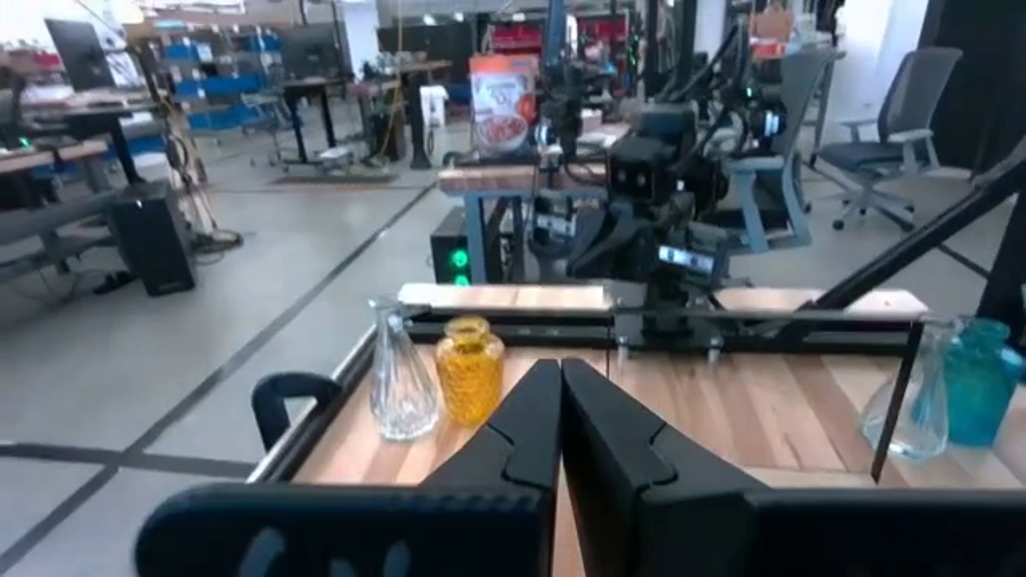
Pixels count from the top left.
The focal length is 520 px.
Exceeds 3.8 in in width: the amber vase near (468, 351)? no
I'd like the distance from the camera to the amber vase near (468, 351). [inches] 20.8 in
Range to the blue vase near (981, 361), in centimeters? 44.9 cm
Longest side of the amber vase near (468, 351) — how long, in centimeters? 11.2 cm
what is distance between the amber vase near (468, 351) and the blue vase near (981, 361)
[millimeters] 462 mm
